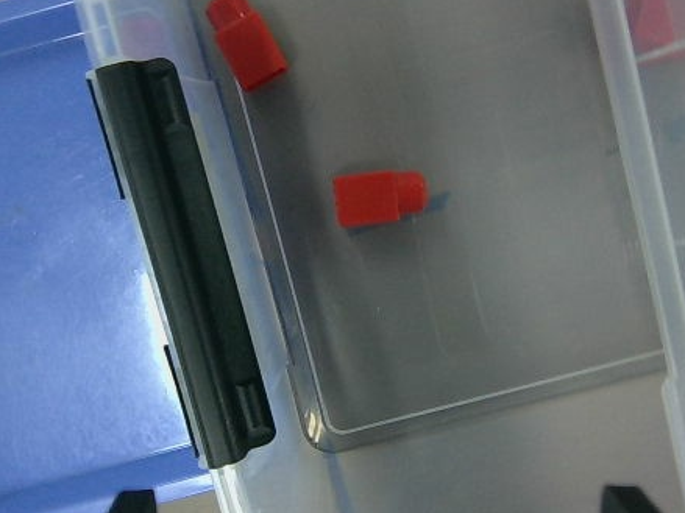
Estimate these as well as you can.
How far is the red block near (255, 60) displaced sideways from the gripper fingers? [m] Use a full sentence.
The arm's lateral step to align the jaws with the red block near (255, 60) is 0.056 meters to the left.
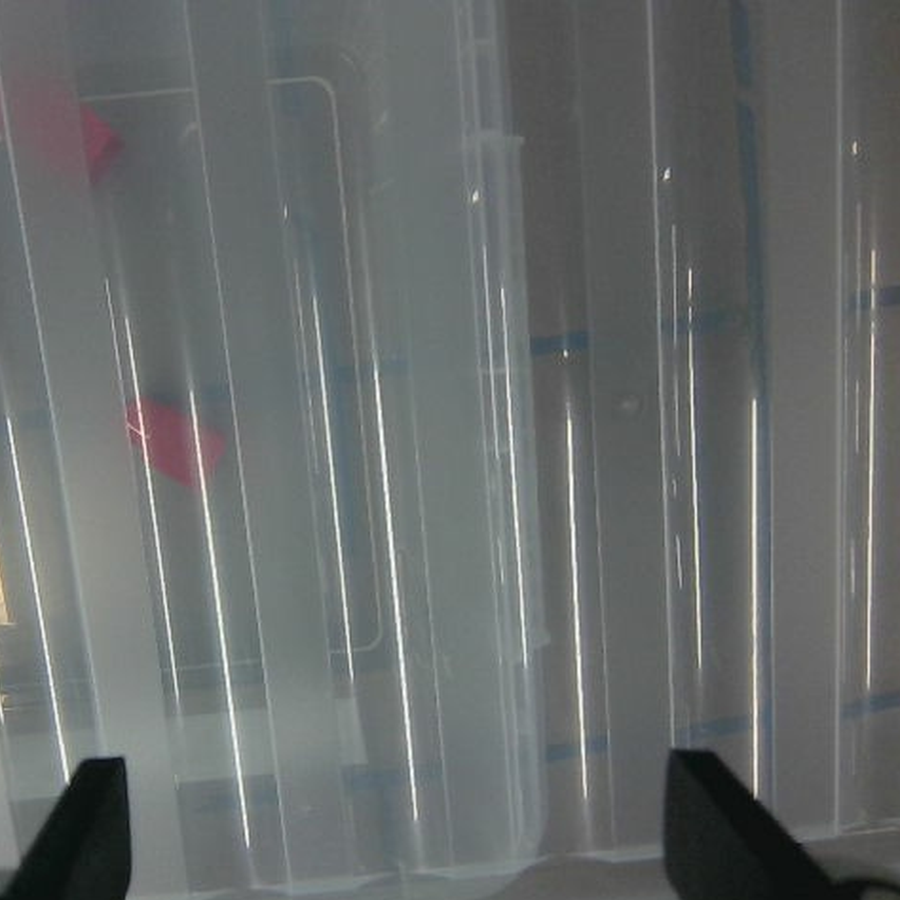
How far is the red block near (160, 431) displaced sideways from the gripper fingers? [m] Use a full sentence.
The arm's lateral step to align the jaws with the red block near (160, 431) is 0.102 meters to the left.
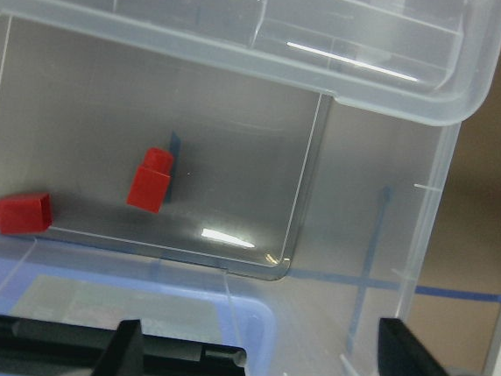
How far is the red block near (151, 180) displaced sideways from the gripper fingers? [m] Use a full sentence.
The arm's lateral step to align the jaws with the red block near (151, 180) is 0.084 meters to the left.
